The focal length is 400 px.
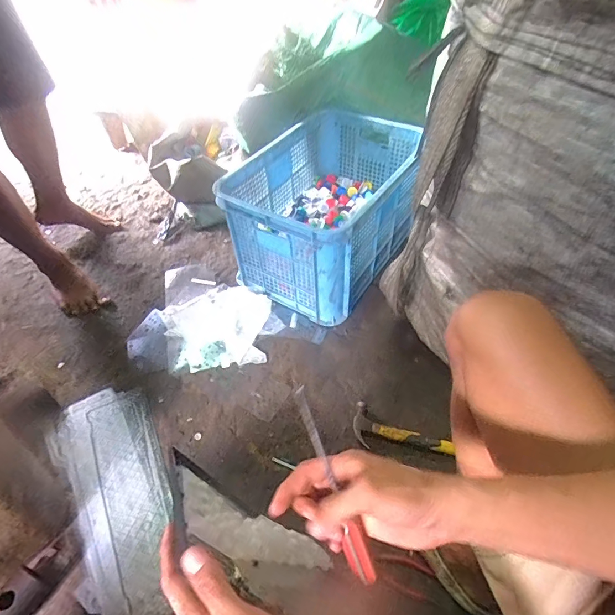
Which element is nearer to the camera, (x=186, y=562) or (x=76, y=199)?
(x=186, y=562)

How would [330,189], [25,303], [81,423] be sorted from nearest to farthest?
[81,423]
[25,303]
[330,189]

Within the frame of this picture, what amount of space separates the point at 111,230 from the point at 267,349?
0.685m

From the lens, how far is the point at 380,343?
37.57 inches

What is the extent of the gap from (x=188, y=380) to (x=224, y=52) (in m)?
1.177

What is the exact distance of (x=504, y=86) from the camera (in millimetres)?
489

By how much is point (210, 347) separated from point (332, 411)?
338 mm

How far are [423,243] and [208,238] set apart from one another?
27.84 inches

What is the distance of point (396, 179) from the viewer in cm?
91.4

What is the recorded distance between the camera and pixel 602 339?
527 mm

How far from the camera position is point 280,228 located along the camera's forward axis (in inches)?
33.51

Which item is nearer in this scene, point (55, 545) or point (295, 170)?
point (55, 545)

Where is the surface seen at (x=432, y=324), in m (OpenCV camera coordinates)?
(0.270, 0.037, 0.867)

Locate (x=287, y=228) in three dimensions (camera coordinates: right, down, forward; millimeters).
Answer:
(-42, -167, 840)

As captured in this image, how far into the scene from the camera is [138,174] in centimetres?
142.4

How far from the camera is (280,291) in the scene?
1031mm

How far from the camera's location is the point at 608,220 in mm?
440

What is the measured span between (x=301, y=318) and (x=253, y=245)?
22.5cm

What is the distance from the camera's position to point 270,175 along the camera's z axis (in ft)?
3.433

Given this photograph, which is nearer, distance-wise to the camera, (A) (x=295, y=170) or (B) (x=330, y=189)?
(A) (x=295, y=170)

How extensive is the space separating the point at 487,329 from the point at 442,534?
0.199 metres

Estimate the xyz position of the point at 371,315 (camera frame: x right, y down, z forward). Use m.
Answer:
(0.175, 0.022, 1.094)

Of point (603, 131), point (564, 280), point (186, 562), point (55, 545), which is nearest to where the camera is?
point (186, 562)
